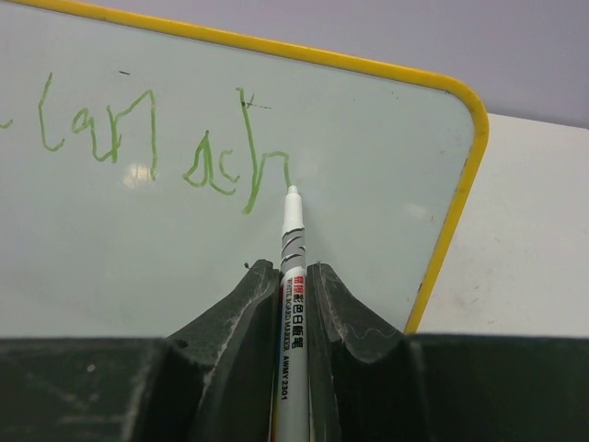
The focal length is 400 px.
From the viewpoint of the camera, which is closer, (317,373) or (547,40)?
(317,373)

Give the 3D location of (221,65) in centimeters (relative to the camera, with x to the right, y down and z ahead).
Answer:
(-3.3, -7.1, 18.2)

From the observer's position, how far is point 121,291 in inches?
9.71

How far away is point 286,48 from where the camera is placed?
171mm

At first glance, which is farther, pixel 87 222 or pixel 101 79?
pixel 87 222

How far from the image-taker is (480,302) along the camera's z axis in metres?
0.405

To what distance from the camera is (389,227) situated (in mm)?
188

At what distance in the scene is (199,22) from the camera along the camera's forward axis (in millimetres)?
564

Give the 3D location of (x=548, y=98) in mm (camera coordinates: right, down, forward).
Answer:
(370, -177, 569)

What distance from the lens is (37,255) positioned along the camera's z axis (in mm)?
251

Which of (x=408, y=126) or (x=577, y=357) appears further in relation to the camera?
(x=408, y=126)

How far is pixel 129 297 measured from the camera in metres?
0.247

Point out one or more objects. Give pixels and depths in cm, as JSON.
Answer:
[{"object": "white marker", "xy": [291, 239], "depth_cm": 15.1}, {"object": "board", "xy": [189, 230], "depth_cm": 21.8}]

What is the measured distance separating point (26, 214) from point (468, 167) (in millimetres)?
248

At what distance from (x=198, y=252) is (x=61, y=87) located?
0.110 m

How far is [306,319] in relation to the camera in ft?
0.383

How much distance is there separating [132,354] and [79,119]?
0.214m

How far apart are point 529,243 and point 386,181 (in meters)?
0.360
